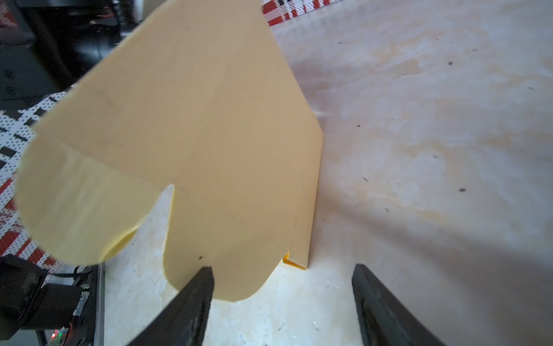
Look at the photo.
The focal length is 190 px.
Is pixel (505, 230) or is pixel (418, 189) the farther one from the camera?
Pixel (418, 189) is the farther one.
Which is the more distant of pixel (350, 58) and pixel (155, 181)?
Pixel (350, 58) lies farther out.
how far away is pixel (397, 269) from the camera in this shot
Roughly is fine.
I'd estimate 142 millimeters.
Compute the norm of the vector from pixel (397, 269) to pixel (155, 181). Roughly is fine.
Best guess: 163 millimeters.
